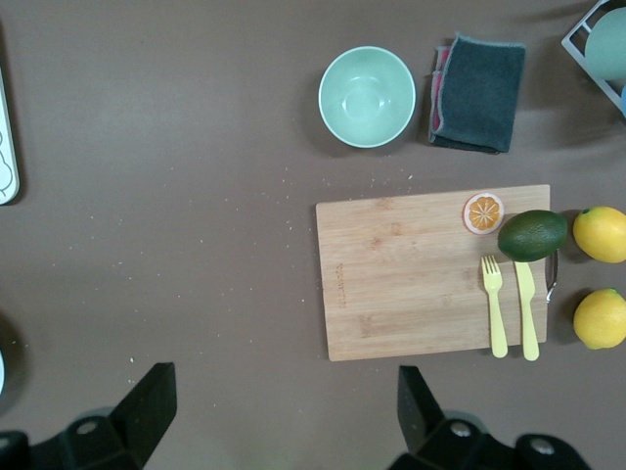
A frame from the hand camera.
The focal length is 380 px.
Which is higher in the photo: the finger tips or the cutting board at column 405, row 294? The cutting board at column 405, row 294
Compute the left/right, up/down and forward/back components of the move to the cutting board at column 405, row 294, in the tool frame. 14.5 centimetres right; 6.8 centimetres down; 38.0 centimetres forward
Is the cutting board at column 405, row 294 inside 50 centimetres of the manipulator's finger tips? Yep
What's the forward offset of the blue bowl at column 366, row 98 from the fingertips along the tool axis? 36.4 centimetres
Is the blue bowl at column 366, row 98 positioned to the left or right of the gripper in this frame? Right
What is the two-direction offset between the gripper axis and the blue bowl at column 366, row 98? 8.2 centimetres right; 20.3 centimetres up
